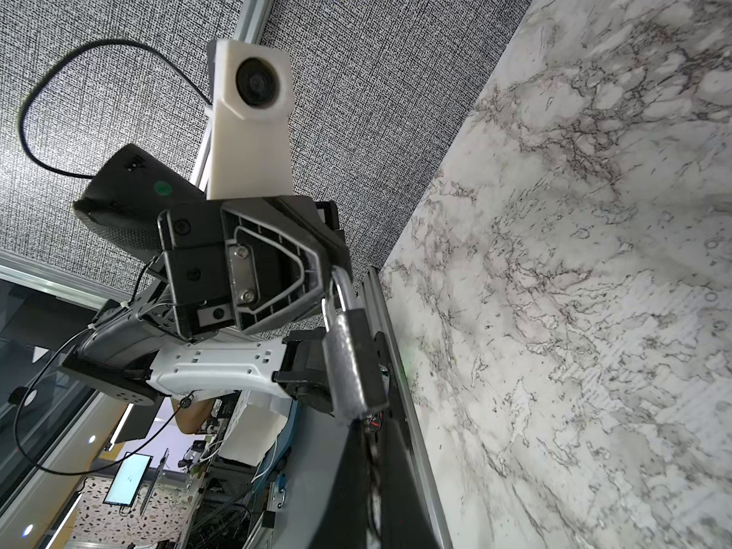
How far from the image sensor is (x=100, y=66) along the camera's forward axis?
517mm

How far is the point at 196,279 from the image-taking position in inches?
6.41

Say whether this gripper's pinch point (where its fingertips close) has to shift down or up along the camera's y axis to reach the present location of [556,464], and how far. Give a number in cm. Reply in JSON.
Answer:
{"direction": "down", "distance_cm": 7.5}

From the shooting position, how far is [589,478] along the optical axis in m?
0.190

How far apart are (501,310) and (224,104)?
280mm

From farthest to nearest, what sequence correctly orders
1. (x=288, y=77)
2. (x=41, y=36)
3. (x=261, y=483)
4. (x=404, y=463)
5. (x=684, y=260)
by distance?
(x=261, y=483), (x=41, y=36), (x=684, y=260), (x=288, y=77), (x=404, y=463)

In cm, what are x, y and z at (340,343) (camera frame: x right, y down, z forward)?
(-0.8, 2.0, 9.7)

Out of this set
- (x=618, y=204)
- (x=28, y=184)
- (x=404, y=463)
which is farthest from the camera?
(x=28, y=184)

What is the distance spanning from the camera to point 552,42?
1.254ft

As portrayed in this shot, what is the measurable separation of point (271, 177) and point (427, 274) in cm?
32.7

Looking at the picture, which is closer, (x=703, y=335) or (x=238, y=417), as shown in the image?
(x=703, y=335)

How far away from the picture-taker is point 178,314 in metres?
0.163

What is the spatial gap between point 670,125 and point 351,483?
309mm

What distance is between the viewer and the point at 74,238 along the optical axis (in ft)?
2.079

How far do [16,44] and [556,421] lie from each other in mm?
862

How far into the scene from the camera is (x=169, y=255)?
15.4 centimetres

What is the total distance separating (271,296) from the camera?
0.530 feet

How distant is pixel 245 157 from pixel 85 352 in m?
0.359

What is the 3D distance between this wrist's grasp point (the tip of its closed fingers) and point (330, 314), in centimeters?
4.2

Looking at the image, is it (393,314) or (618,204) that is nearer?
(618,204)

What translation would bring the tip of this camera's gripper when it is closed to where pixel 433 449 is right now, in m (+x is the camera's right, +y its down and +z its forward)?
(0.068, 0.125, 0.229)

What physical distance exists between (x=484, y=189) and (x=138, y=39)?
1.958 feet

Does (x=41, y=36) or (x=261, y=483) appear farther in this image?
(x=261, y=483)

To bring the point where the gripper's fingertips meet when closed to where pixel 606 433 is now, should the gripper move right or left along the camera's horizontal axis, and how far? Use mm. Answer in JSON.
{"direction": "right", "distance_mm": 148}

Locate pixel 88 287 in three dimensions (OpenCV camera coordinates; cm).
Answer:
(-58.6, 2.5, 67.7)

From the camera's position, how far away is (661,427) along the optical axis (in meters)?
0.166

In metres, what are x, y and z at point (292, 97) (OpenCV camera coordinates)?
(-0.039, -0.088, 0.161)
